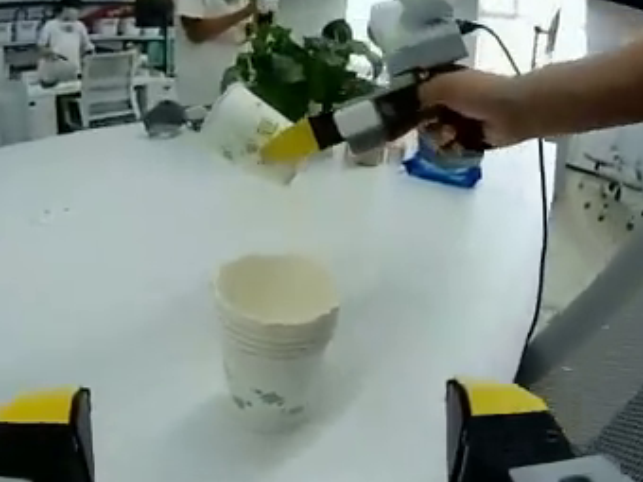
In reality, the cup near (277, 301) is 5.7 cm wide.
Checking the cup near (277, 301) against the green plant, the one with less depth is the cup.
